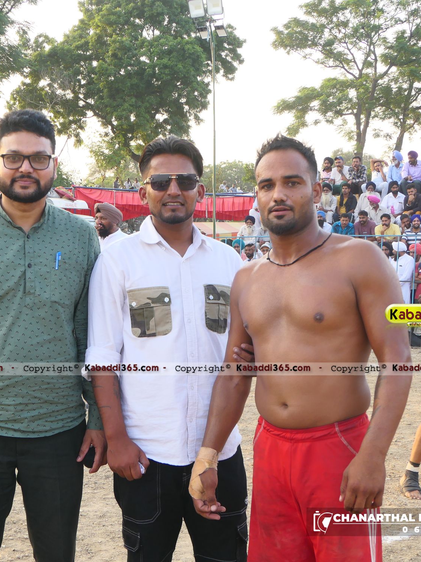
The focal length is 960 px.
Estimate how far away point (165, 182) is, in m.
2.645
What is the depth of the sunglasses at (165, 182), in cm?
267.0
